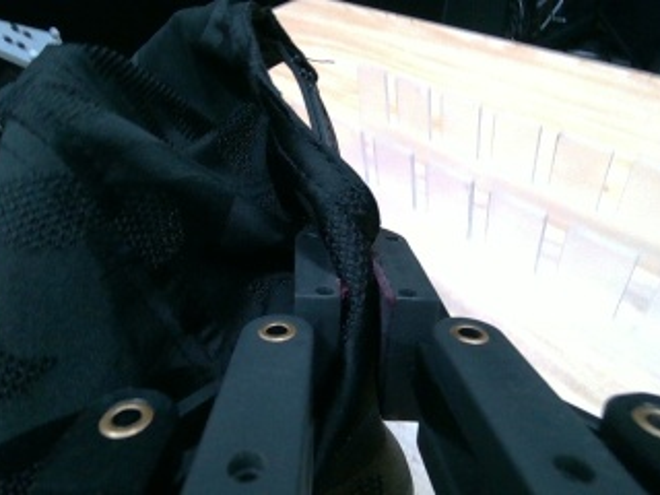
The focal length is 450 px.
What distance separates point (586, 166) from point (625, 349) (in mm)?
159

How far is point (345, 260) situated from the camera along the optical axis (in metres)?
0.089

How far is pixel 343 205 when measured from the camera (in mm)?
94

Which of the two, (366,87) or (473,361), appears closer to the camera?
(473,361)

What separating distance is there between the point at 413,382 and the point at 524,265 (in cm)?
21.3

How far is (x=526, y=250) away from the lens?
10.84 inches

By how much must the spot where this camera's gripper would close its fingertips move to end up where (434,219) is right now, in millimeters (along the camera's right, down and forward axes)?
(66, -25, 192)

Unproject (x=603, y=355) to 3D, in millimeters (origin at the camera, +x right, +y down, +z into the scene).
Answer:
(134, 53, 225)

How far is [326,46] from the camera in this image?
572mm

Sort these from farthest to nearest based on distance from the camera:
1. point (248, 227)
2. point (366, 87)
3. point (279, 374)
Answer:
point (366, 87) → point (248, 227) → point (279, 374)

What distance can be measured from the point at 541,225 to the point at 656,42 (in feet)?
6.789

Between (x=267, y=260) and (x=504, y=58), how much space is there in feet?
1.553

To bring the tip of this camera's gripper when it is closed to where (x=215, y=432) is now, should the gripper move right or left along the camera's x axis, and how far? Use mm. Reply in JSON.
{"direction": "left", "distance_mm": 17}

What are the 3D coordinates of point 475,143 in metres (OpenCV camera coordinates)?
(0.119, -0.086, 0.374)

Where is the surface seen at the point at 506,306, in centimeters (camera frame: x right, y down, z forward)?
(9.6, 3.2, 25.0)

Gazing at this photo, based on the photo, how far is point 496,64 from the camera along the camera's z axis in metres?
0.484

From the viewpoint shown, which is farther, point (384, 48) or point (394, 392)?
point (384, 48)

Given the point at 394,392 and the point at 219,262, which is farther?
the point at 219,262

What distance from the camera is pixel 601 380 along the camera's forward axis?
0.217 meters

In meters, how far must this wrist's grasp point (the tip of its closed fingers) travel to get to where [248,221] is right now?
0.028

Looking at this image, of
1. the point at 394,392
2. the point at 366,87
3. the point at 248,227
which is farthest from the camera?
the point at 366,87

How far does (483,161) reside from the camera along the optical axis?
1.161 feet

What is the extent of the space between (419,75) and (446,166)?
181 millimetres

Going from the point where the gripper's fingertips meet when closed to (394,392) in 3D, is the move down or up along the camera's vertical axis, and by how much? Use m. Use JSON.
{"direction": "down", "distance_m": 0.020}

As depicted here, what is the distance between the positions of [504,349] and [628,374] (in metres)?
0.193

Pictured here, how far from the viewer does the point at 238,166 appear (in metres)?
0.125

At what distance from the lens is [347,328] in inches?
3.27
